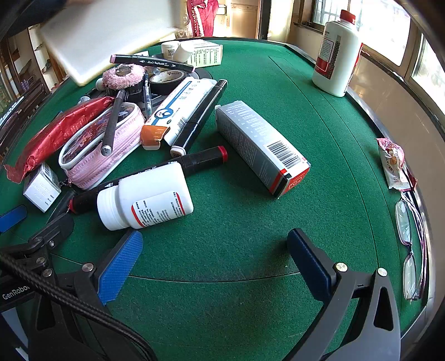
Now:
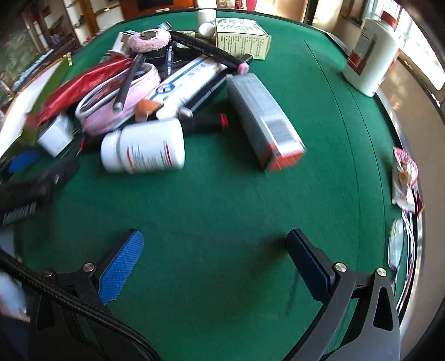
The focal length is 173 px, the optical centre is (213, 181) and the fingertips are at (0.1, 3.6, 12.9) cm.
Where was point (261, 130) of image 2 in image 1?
[267, 157]
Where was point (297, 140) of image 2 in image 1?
[302, 159]
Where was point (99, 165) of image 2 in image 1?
[97, 223]
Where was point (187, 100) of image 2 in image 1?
[176, 137]
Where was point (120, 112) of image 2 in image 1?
[108, 158]
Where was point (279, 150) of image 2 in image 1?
[290, 173]
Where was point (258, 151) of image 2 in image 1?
[265, 178]
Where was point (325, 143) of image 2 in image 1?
[319, 152]
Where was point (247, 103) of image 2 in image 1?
[244, 132]
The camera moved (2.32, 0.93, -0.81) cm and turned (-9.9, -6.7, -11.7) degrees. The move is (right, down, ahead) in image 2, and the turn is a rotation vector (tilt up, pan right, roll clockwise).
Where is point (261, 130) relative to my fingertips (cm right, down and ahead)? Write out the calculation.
In image 1: (267, 157)
Lens distortion: small
Without the rotation = (267, 157) rotated by (9.9, 6.7, 11.7) degrees = (300, 139)
Disparity in x = 300 - 261 = 39 px
Pixels from centre = 300 - 213 = 87 px
Depth = (focal length × move right - pixels from centre × move ahead) / disparity = (173 × 2.32 - 87 × (-0.81)) / 39 = (401.36 - (-70.47)) / 39 = 471.83 / 39 = 12.1 cm
Right of the camera ≈ 3.5 cm
Down from the camera ≈ -3.9 cm
From the fingertips = (right, down, depth) - fingertips = (3.5, -3.9, 12.1) - (0.1, 3.6, 12.9) = (3.4, -7.5, -0.8) cm
Between the fingers? no
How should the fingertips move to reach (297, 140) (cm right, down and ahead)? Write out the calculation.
In image 1: (302, 159)
Lens distortion: large, but it has little effect on this depth
Without the rotation = (302, 159) rotated by (9.9, 6.7, 11.7) degrees = (339, 148)
Disparity in x = 339 - 297 = 42 px
Pixels from centre = 339 - 213 = 126 px
Depth = (focal length × move right - pixels from centre × move ahead) / disparity = (173 × 2.32 - 126 × (-0.81)) / 42 = (401.36 - (-102.06)) / 42 = 503.42 / 42 = 12.0 cm
Right of the camera ≈ 6.5 cm
Down from the camera ≈ -3.2 cm
From the fingertips = (right, down, depth) - fingertips = (6.5, -3.2, 12.0) - (0.1, 3.6, 12.9) = (6.4, -6.8, -0.9) cm
Between the fingers? no
